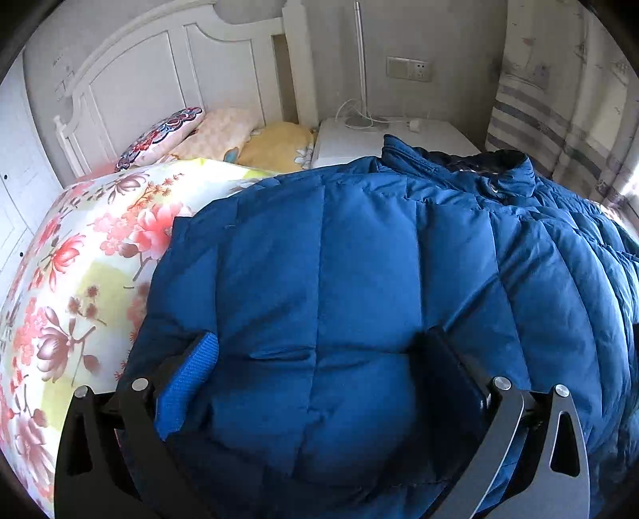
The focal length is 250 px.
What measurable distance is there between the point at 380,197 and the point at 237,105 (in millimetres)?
900

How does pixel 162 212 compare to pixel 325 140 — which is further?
pixel 325 140

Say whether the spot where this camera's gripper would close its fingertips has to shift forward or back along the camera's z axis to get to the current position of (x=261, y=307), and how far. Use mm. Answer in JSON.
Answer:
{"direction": "back", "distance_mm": 30}

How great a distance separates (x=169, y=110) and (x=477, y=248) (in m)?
1.12

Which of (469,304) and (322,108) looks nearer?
(469,304)

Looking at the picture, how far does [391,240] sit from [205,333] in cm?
9.2

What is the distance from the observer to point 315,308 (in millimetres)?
99

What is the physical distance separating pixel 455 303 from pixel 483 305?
0.61 inches

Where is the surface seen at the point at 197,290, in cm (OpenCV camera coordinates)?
(-6.0, 1.3, 10.8)

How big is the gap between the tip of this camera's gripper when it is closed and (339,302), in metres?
0.04

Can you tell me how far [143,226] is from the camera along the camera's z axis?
20.1cm

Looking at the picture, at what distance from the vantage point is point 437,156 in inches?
9.32

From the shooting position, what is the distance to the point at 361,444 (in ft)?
0.23

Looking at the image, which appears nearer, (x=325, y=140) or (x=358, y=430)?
(x=358, y=430)

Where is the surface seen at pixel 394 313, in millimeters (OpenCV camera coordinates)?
(31, 21, 99)

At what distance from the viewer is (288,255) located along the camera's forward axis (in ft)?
0.36

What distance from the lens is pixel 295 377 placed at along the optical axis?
0.09 m

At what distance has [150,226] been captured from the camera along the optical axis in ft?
0.67

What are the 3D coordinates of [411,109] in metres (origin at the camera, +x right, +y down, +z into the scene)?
(0.340, -0.580, 0.751)

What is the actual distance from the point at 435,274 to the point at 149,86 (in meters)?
1.17

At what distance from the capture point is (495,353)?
83mm

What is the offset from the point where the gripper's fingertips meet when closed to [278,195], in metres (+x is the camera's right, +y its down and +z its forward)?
(-0.023, -0.073, 0.001)

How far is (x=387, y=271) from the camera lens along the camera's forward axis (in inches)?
4.13

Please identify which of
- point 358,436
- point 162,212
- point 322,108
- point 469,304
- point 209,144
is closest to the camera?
point 358,436

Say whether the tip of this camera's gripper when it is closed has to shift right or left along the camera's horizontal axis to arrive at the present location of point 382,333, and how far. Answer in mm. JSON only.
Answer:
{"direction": "right", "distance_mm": 25}

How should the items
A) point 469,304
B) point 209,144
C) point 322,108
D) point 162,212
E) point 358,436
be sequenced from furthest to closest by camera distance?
point 322,108 > point 209,144 > point 162,212 > point 469,304 > point 358,436

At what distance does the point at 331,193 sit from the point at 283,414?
0.10 meters
